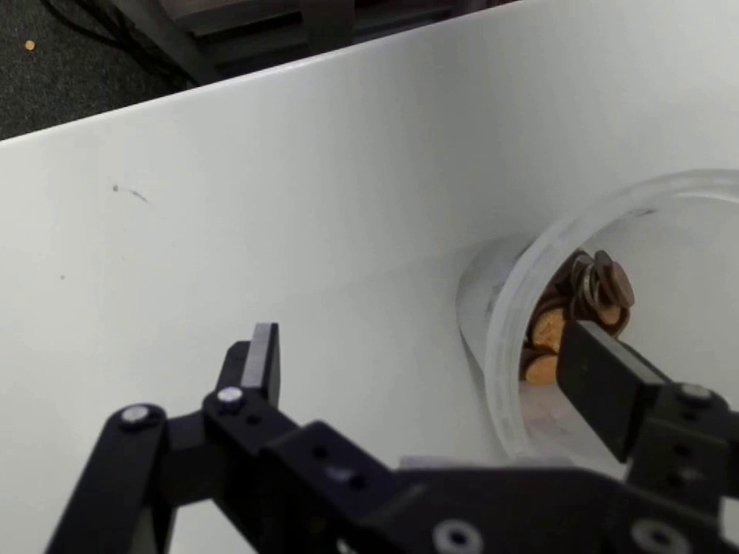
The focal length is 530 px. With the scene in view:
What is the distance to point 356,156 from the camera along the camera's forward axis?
0.266 m

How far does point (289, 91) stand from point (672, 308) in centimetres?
21.9

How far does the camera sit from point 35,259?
0.871ft

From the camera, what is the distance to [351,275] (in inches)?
10.69

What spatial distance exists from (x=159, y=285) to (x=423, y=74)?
0.172 meters

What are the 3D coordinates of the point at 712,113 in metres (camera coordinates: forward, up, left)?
(0.270, 0.078, -0.162)

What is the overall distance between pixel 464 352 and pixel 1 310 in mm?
249

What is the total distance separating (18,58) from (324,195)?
4.132 ft

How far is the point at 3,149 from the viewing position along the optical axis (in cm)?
25.9

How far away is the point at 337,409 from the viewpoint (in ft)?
0.912

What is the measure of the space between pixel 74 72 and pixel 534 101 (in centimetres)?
121.7

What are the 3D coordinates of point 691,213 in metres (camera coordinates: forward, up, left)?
(0.274, 0.031, -0.155)

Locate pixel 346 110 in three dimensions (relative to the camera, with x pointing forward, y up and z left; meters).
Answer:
(0.264, 0.083, 0.012)

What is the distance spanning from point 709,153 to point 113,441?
11.36 inches

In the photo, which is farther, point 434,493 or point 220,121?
point 220,121

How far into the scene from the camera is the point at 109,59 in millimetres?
1139

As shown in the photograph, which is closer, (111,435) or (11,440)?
(111,435)

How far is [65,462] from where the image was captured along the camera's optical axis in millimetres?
276

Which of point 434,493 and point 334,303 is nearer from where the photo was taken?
point 434,493

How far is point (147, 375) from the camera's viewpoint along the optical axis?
10.75 inches

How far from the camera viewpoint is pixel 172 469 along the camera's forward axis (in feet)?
0.339
